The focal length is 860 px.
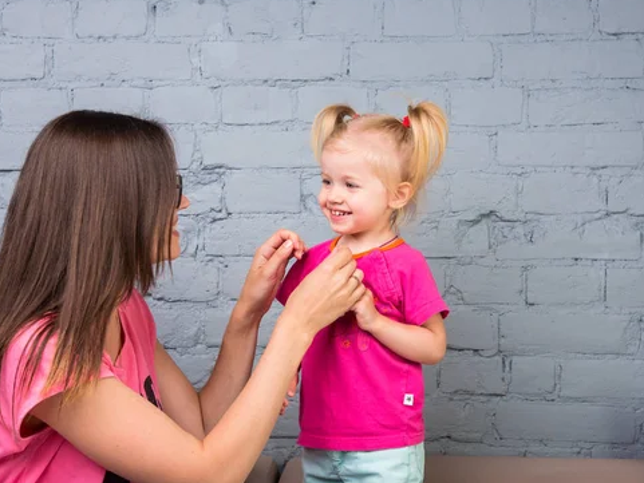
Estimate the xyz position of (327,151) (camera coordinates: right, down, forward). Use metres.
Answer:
(0.01, -0.17, 1.64)

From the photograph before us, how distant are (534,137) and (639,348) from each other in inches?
22.9

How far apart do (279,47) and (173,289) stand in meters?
0.66

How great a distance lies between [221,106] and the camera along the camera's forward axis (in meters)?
2.14

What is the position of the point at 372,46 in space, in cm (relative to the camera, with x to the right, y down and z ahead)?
(12, -48, 212)

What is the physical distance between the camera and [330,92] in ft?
6.97

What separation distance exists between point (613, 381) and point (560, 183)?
0.51 m

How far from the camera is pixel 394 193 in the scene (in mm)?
1648

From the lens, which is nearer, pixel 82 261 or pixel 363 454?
pixel 82 261

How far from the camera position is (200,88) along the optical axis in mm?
2134

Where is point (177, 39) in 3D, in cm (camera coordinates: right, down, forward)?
(-36, -50, 213)

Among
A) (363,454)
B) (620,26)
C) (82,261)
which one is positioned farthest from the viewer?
(620,26)

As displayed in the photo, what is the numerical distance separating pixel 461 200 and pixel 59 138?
107cm

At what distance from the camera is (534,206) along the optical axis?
212 centimetres

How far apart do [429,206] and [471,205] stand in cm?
10

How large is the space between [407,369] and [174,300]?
767 millimetres

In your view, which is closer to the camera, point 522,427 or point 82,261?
point 82,261

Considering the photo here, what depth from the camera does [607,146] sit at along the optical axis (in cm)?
211

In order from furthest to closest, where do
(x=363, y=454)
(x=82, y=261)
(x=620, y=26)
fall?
(x=620, y=26), (x=363, y=454), (x=82, y=261)

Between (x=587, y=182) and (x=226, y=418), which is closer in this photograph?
(x=226, y=418)

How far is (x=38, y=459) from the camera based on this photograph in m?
1.36

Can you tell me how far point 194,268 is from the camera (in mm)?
2160

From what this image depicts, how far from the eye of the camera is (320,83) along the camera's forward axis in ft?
6.96
